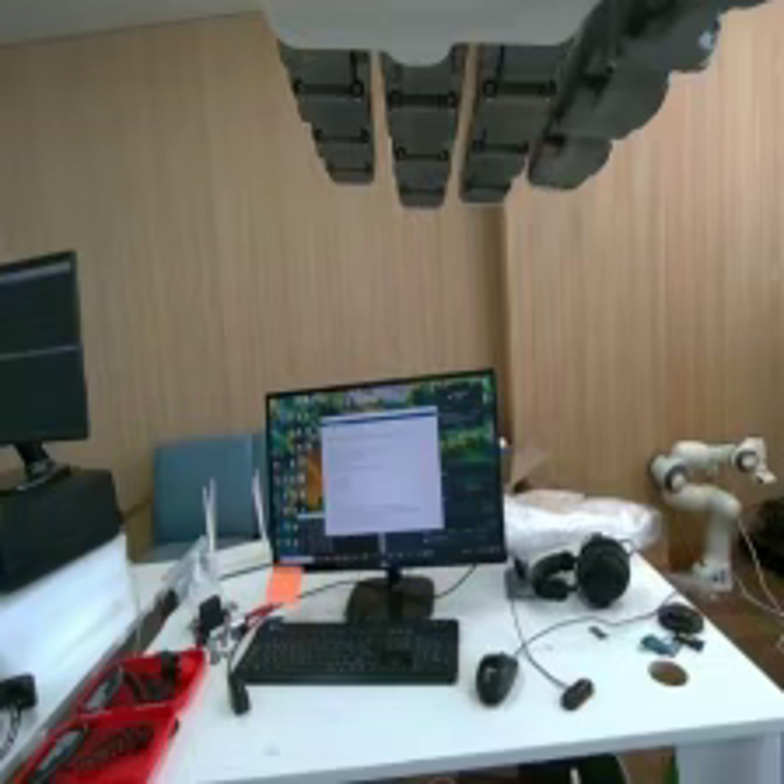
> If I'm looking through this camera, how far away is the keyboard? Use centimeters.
about 95 centimeters
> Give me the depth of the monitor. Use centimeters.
about 110 centimeters
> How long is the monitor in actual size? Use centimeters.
about 53 centimeters
